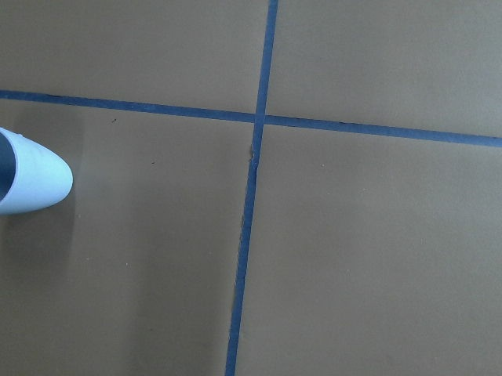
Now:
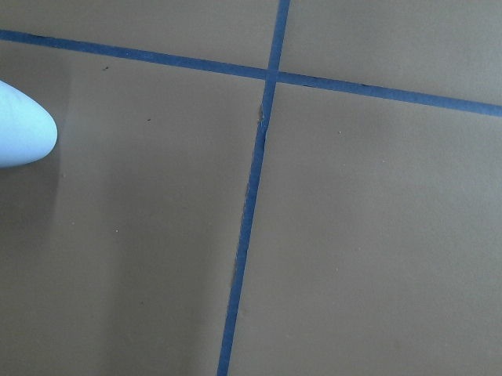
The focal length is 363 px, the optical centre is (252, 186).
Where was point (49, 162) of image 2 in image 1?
[66, 205]
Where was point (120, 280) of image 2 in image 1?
[130, 310]
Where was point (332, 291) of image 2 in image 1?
[326, 311]
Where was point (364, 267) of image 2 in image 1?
[353, 287]
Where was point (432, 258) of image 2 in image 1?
[416, 276]
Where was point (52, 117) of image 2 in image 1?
[68, 166]
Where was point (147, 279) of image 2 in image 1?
[155, 307]
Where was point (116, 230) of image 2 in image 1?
[126, 263]
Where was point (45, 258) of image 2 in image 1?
[63, 292]
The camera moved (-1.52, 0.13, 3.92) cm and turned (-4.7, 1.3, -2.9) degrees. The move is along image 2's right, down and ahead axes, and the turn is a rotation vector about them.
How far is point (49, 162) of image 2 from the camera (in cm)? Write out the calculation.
In image 1: (66, 205)
Lens distortion: small
Without the rotation = (66, 205) rotated by (4.7, -1.3, 2.9) degrees = (55, 166)
Shift in x = 55 - 49 = 6 px, too small to triangulate
Estimated depth ≈ 35.2 cm
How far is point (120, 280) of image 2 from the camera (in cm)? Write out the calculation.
In image 1: (130, 310)
Lens distortion: small
Without the rotation = (130, 310) rotated by (4.7, -1.3, 2.9) degrees = (118, 272)
Shift in y = 272 - 280 = -8 px, too small to triangulate
Estimated depth ≈ 35.2 cm
